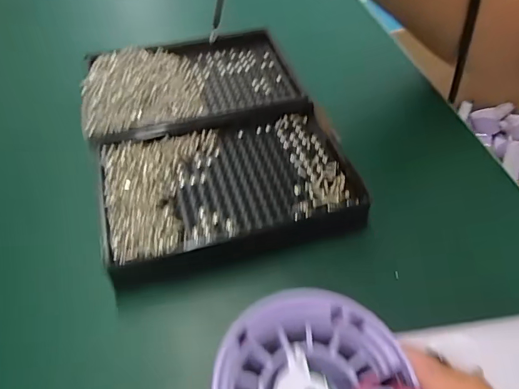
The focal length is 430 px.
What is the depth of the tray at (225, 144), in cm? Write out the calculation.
Opposite edges: (104, 261), (370, 199)
True span ≈ 16.8 cm
Apparent span = √((370 − 104)² + (261 − 199)²) = 273 px
Distance from the camera = focal length × true span / apparent span = 430 × 16.8 / 273 = 26.5 cm
